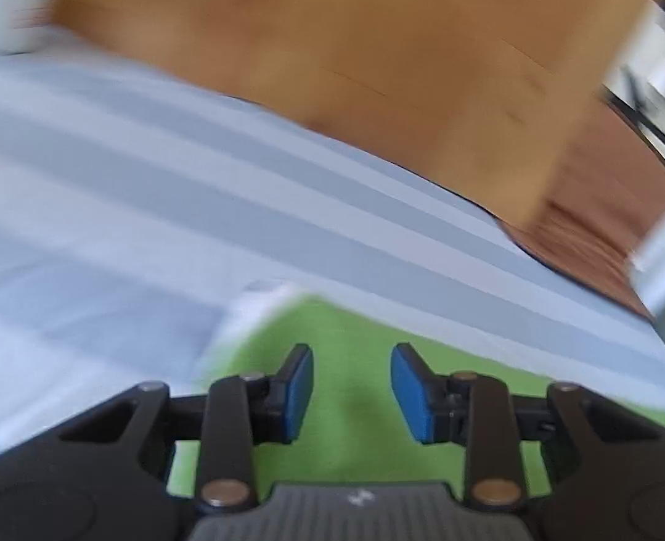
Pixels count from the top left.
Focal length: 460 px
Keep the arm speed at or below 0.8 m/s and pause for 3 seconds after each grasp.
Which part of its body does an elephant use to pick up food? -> An elephant uses its trunk to pick up food.
please estimate depth for the spot near (13, 10) -> 30 centimeters
Find the real distance, not the image one, between the blue-and-grey striped cloth near (151, 169) and the spot near (13, 10). -> 24 centimeters
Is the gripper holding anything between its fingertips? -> No, the fingertips are apart and nothing appears to be held between them.
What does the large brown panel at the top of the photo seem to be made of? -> It seems to be made of wood.
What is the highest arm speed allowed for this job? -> 0.8 m/s
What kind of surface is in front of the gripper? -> A striped cloth, perhaps bedding
